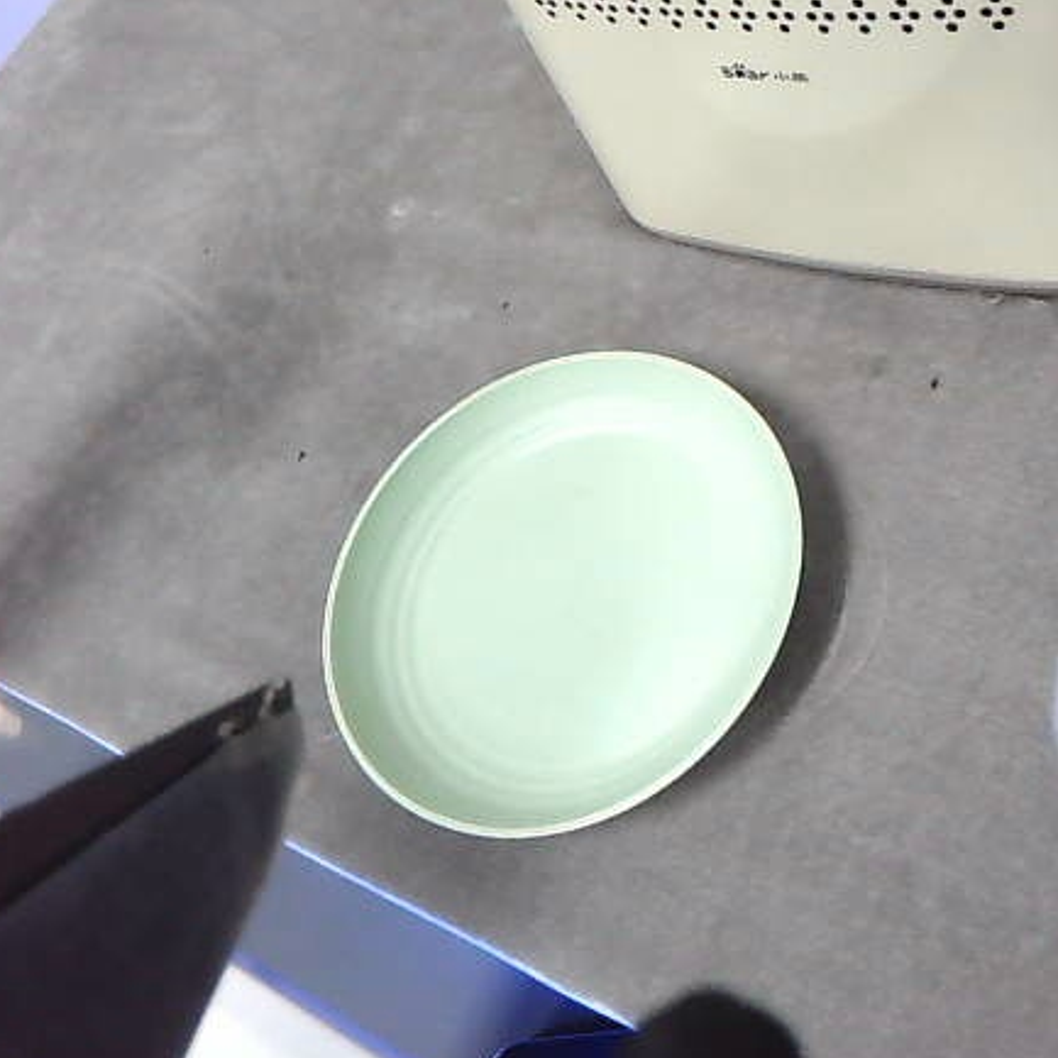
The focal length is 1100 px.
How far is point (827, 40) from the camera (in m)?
0.337
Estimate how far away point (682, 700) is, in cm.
39.6
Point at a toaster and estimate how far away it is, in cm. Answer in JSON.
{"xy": [961, 98], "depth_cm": 34.0}
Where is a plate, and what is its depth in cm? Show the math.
Location: (570, 568)
Edge pixels: (375, 780), (749, 405)
Span in the image = √((749 − 375)² + (780 − 405)²) = 530 px
Physical span ≈ 19.6 cm
Depth = focal length × physical span ÷ span in the image = 1100 × 19.6 ÷ 530 = 40.7 cm
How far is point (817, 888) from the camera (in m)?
0.358
